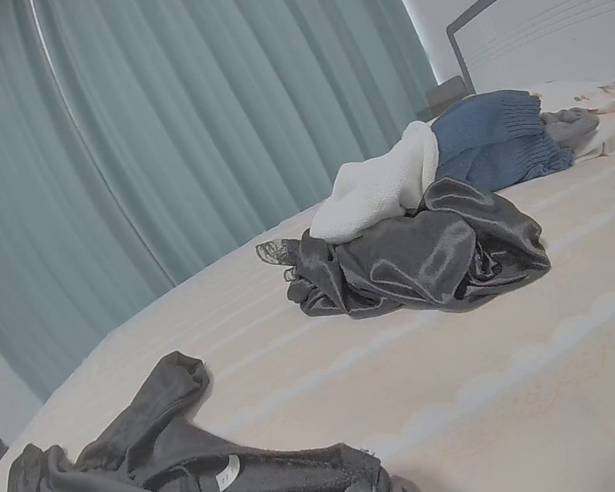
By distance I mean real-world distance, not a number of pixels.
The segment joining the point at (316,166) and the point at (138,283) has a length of 3.8 feet.
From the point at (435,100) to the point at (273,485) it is 5.5 feet.
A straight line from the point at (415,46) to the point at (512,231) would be 5.5 feet long.
